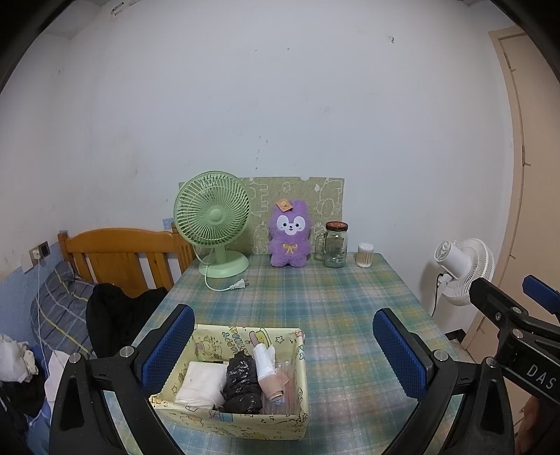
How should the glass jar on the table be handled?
The glass jar should be grasped gently but securely around its body and kept upright, as it may break if dropped.
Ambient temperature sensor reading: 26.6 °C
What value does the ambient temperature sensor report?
26.6 °C
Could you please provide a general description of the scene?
The scene shows an indoor room with a table covered by a checked cloth, on which various household items are arranged in front of a pale wall. A wooden piece of furniture with a slatted back stands to the left, and a fan stands to the right of the table. Dark mechanical gripper parts are visible in the foreground.
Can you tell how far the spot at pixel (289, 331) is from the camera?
About 311 mm
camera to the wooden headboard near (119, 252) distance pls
About 777 mm
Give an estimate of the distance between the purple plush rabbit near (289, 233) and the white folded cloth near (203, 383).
About 512 mm
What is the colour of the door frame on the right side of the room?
The door frame is beige.
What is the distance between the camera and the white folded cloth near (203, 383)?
About 235 mm
